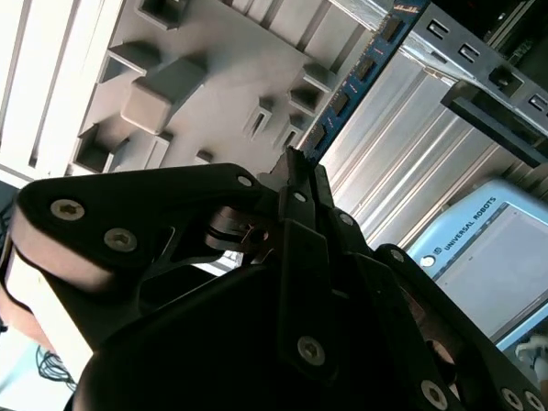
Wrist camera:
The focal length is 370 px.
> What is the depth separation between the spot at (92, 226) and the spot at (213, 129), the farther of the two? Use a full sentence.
Along the depth axis, the spot at (213, 129) lies beyond the spot at (92, 226) by 30.9 cm.
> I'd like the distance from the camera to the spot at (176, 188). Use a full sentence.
Seen from the camera, the spot at (176, 188) lies at a depth of 9.9 cm.
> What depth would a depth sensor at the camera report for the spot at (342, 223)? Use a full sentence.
Measured from the camera, the spot at (342, 223) is 13.0 cm away.
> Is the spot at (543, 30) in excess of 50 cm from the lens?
no
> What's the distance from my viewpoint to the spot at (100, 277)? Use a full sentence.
Along the camera's viewing axis, the spot at (100, 277) is 7.1 cm out.
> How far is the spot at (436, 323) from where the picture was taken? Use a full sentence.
The spot at (436, 323) has a depth from the camera of 10.4 cm.
